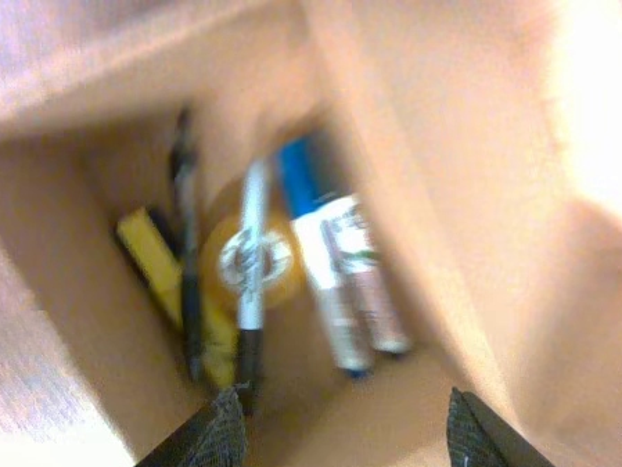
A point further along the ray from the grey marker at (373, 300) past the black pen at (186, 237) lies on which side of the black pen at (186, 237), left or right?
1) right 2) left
2
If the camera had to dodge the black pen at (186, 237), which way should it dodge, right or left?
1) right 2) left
1
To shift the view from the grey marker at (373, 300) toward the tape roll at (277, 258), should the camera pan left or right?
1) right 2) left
2
